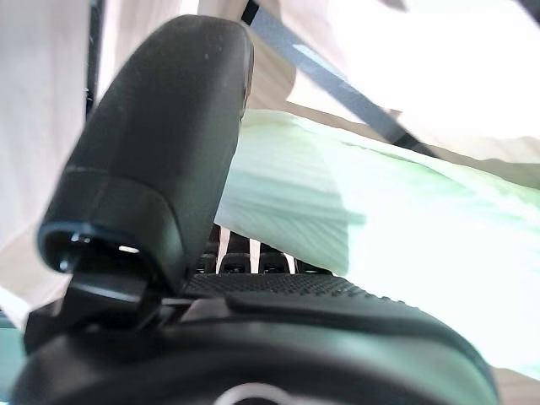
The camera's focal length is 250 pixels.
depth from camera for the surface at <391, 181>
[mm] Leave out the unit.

140

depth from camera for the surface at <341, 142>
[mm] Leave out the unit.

140

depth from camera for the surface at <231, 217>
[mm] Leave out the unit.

144

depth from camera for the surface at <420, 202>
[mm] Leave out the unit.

139

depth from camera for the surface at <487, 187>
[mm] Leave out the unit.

130

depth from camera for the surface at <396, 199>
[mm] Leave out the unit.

141

